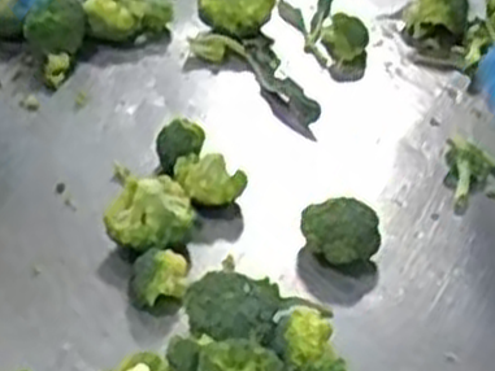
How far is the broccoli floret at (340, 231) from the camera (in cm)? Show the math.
Edge pixels: (301, 230), (380, 231)
Actual span ≈ 6.4 cm
Span in pixels = sqrt((380 - 301)^2 + (231 - 230)^2) = 79 px
Focal length ≈ 1030 px
Distance from the camera = focal length * actual span / span in pixels = 1030 * 6.4 / 79 = 83.4 cm
